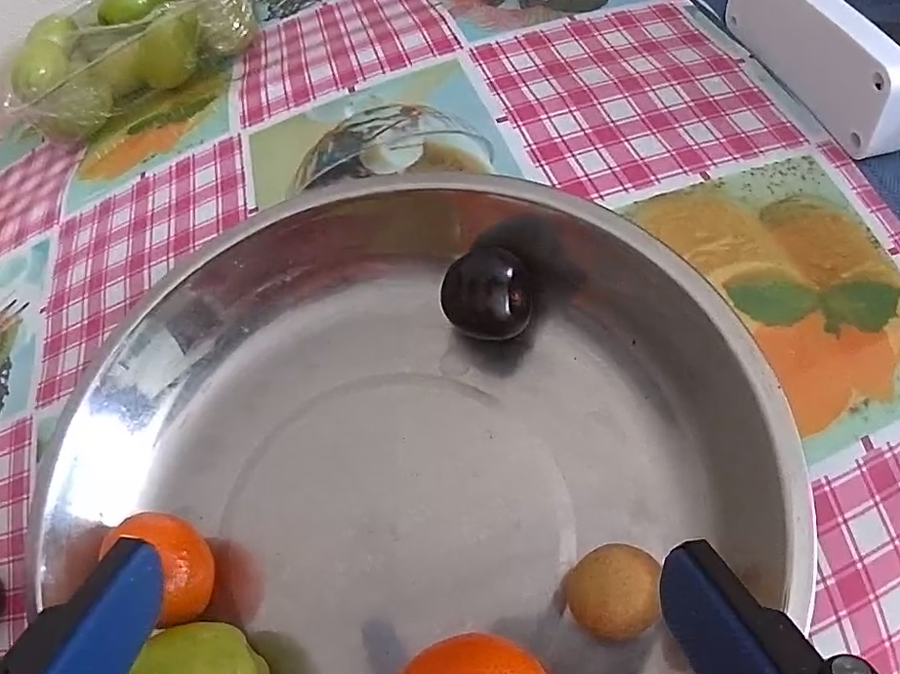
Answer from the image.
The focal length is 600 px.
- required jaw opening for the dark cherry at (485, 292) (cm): 2.8
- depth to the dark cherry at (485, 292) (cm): 18.0
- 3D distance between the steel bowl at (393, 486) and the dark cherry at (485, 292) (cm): 6.6
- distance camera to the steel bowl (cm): 18.3
